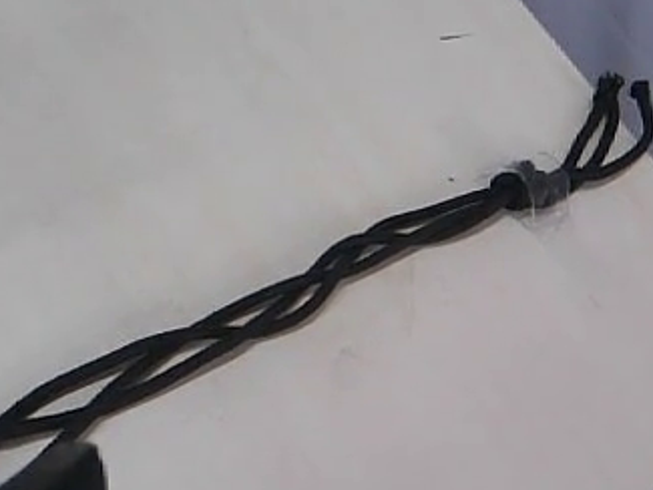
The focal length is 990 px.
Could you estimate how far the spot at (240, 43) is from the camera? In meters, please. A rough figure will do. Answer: 0.57 m from the camera.
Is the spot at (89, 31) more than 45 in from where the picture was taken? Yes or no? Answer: no
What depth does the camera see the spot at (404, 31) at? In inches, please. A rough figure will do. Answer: 25 in, roughly.
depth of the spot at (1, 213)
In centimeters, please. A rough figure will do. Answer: 47 cm, roughly.
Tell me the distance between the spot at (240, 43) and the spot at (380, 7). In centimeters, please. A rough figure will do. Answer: I get 11 cm.
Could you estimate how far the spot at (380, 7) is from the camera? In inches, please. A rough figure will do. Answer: Approximately 25 in.
